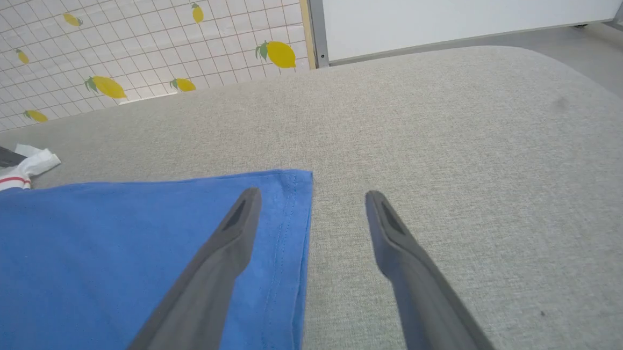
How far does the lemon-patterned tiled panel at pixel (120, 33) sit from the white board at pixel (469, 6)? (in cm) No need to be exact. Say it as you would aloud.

One hundred six centimetres

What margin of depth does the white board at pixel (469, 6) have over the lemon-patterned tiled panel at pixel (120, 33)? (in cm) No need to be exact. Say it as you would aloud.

Seventeen centimetres

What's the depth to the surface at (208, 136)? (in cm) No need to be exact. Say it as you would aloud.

Twenty-six centimetres

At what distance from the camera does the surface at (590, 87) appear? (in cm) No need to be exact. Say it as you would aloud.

Twenty-six centimetres

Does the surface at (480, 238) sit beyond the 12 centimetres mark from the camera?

Yes

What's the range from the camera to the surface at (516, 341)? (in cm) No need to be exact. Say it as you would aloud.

Thirteen centimetres

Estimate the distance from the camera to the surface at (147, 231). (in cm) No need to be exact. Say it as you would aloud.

Nineteen centimetres

